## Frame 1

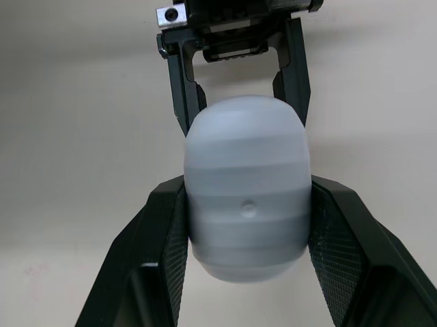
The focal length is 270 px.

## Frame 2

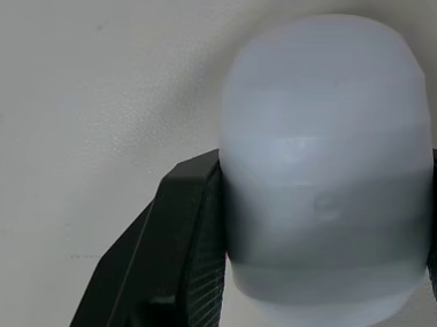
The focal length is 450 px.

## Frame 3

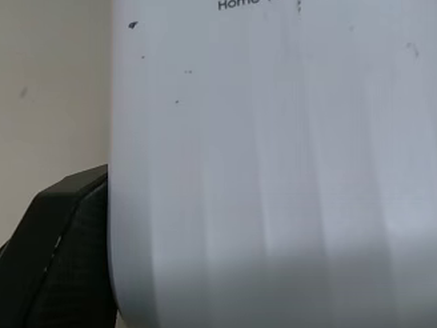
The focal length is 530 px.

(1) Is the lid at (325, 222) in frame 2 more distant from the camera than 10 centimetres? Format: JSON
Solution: {"answer": false}
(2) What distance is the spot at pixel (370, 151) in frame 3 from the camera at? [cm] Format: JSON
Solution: {"answer_cm": 7}
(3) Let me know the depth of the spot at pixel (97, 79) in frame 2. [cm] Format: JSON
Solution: {"answer_cm": 12}
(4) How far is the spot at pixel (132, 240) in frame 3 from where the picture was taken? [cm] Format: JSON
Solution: {"answer_cm": 7}
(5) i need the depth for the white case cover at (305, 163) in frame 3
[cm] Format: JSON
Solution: {"answer_cm": 7}
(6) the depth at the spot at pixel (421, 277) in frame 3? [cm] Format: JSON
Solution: {"answer_cm": 6}
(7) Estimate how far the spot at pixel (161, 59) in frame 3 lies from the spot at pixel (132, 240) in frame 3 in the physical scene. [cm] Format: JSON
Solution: {"answer_cm": 3}
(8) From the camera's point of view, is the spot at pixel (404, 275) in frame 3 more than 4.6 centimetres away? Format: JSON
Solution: {"answer": true}
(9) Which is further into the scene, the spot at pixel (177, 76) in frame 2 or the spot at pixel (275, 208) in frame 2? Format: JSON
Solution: {"answer": "spot at pixel (177, 76) in frame 2"}
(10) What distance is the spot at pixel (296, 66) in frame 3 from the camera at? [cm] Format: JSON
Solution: {"answer_cm": 8}
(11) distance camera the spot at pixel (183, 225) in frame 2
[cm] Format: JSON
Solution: {"answer_cm": 7}
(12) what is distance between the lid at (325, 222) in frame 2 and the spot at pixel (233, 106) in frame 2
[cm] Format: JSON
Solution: {"answer_cm": 3}
